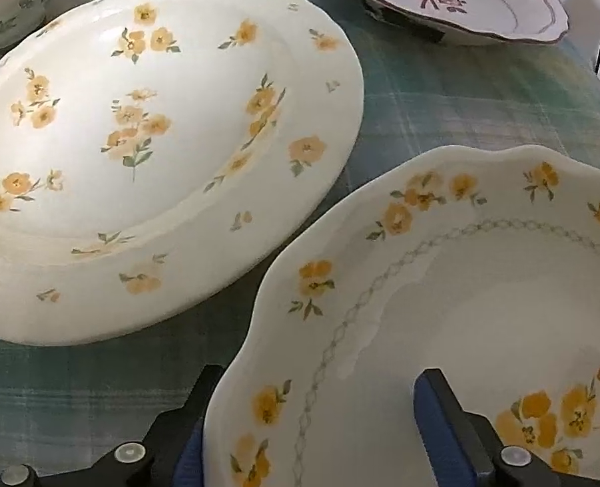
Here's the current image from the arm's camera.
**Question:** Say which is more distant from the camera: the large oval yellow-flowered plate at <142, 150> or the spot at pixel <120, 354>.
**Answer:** large oval yellow-flowered plate at <142, 150>

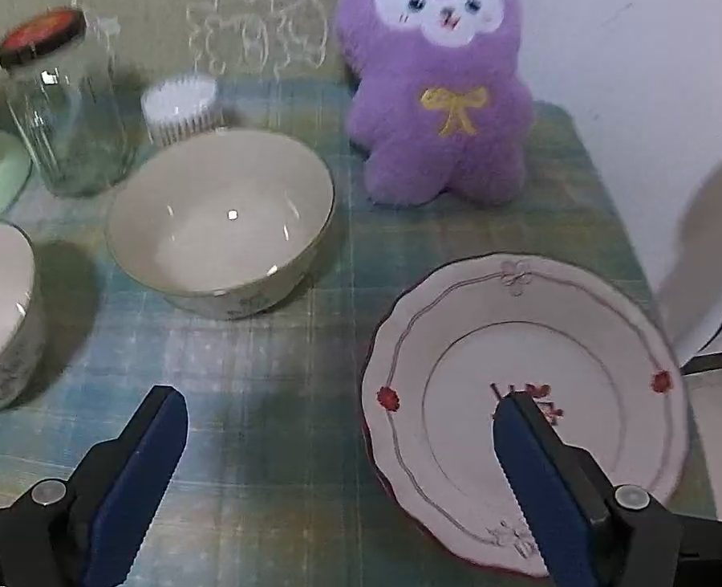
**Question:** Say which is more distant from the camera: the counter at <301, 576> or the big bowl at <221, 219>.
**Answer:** big bowl

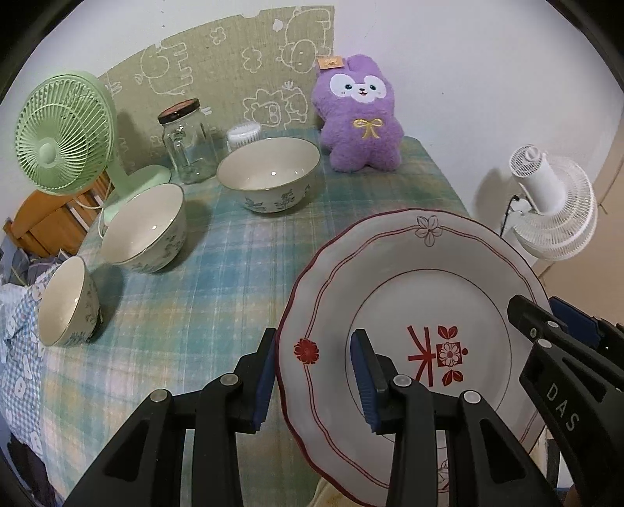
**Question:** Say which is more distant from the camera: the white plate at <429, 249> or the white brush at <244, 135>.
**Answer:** white brush

